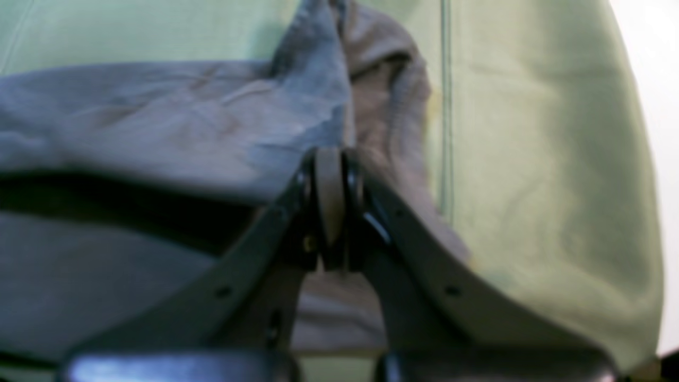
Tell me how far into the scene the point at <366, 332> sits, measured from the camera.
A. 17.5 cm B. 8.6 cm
A. 17.5 cm
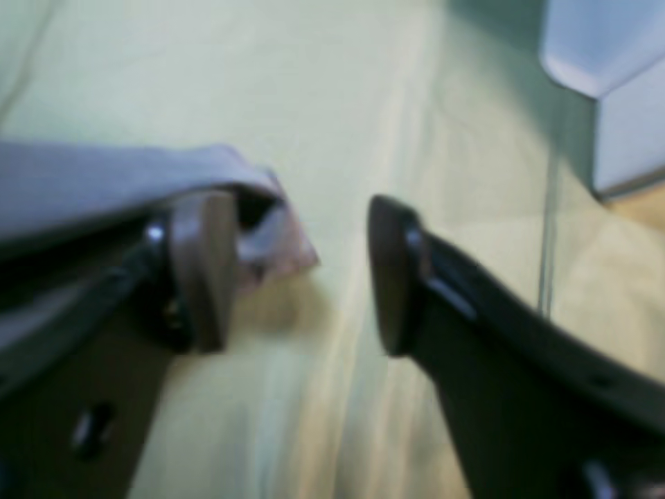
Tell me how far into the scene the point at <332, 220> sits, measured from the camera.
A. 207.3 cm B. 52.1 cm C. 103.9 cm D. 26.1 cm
D. 26.1 cm
